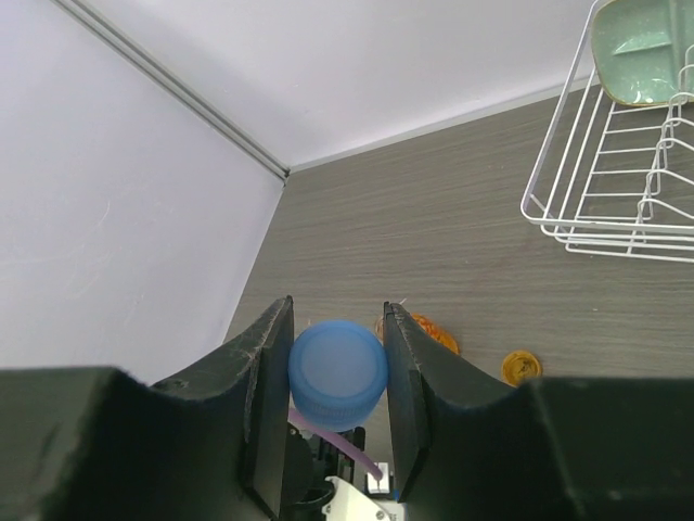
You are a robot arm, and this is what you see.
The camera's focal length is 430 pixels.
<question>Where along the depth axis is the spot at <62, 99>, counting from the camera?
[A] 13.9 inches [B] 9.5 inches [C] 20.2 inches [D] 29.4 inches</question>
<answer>D</answer>
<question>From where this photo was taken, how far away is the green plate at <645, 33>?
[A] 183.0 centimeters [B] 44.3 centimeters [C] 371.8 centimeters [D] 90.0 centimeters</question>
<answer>B</answer>
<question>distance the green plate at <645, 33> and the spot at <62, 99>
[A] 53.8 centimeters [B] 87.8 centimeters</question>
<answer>B</answer>
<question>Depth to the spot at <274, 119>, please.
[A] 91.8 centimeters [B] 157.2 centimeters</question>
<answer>A</answer>
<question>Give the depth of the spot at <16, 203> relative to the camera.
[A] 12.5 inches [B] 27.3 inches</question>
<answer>B</answer>
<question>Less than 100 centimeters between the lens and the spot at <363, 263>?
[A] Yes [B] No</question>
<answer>A</answer>
